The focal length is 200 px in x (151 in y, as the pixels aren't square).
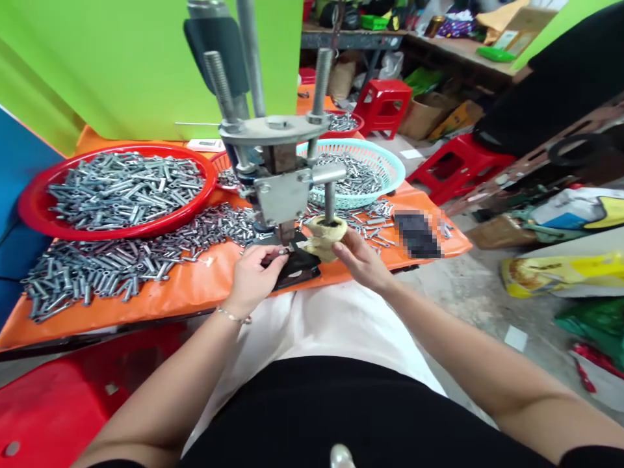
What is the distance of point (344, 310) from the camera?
0.400m

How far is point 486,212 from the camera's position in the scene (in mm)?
1507

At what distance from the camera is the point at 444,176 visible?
164.4 centimetres

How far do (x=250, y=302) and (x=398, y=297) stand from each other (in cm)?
20.9

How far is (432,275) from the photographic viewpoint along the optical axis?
1167 mm

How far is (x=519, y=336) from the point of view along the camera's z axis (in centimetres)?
108.0

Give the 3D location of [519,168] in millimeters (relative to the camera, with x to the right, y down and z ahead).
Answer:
(359, -151, 370)

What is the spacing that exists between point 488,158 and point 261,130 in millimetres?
1476

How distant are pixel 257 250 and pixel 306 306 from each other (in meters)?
0.217

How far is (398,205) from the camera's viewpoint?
1.782ft

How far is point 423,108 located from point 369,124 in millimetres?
444

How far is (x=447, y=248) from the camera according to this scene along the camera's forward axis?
489mm

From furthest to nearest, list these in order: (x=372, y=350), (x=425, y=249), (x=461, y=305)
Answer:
(x=461, y=305)
(x=425, y=249)
(x=372, y=350)

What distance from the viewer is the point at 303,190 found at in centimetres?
19.8

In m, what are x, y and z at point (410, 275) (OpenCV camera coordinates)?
(0.538, 0.305, 1.146)

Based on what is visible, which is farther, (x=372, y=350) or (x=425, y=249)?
(x=425, y=249)

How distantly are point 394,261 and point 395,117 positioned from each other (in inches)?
73.51

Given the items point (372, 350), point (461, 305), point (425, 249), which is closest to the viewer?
point (372, 350)

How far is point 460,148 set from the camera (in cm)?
122.0

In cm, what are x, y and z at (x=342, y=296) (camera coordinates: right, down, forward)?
(6.0, 16.8, 41.4)

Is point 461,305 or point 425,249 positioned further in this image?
point 461,305

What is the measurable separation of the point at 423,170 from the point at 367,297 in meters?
1.408
